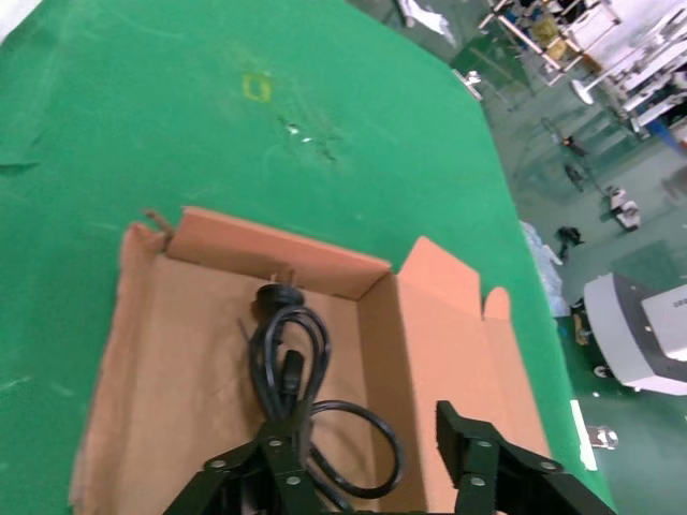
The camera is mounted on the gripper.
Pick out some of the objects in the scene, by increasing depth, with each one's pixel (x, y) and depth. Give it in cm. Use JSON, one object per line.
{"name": "open cardboard box", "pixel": [174, 392], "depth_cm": 26.9}
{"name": "black power cable", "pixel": [277, 387], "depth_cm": 27.8}
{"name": "white and gray machine", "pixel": [640, 332], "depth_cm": 191.2}
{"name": "clear plastic bag", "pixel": [544, 258], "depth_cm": 241.0}

